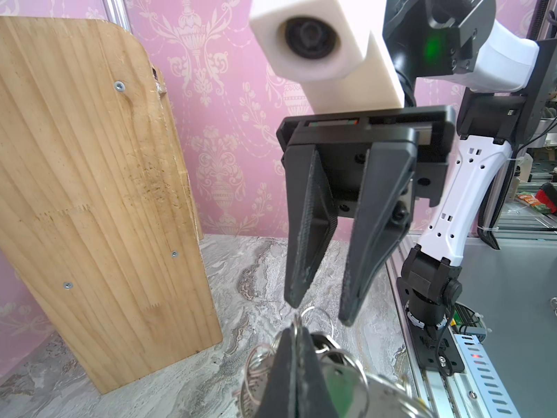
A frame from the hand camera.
- Which is the far one, pixel (378, 177) or pixel (119, 198)?
1) pixel (119, 198)
2) pixel (378, 177)
- 1) pixel (119, 198)
- I want to know how far pixel (294, 298) is from the camera.
1) 0.11 m
2) 0.25 m
- 1) 0.11 m
- Along the viewing direction, how far away is pixel (51, 403)?
1) 1.79 m
2) 0.86 m
3) 3.71 m
4) 0.41 m
- 4) 0.41 m
- Is pixel (39, 298) or pixel (38, 331) the nearer one?
1) pixel (39, 298)
2) pixel (38, 331)
- 1) pixel (39, 298)
- Find the distance between pixel (457, 207) and the camera.
1) 0.36 m
2) 0.77 m
- 1) 0.36 m
